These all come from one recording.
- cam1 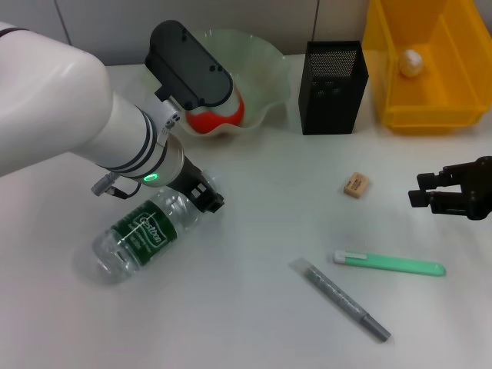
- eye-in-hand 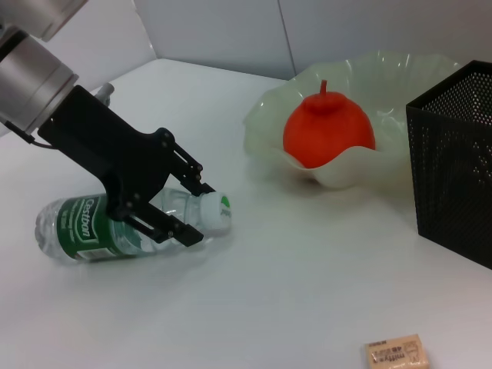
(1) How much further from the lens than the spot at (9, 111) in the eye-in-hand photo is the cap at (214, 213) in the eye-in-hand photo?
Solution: 86 millimetres
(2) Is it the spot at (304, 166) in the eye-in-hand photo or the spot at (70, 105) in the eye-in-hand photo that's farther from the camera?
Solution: The spot at (304, 166) in the eye-in-hand photo
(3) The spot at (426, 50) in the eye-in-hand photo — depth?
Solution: 508 millimetres
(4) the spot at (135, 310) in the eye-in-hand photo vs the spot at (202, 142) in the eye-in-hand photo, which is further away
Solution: The spot at (202, 142) in the eye-in-hand photo
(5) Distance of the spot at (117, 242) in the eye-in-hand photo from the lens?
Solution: 387 millimetres
